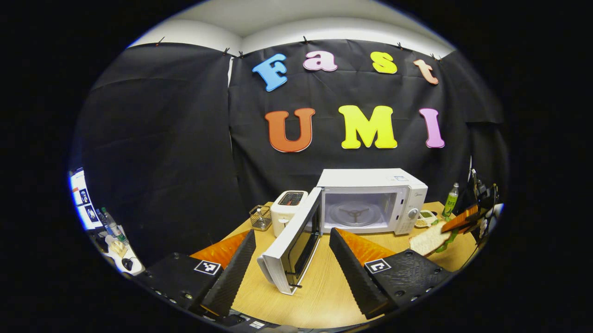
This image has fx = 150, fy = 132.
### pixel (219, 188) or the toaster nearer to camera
the toaster

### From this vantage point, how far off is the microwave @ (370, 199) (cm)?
61.2 cm

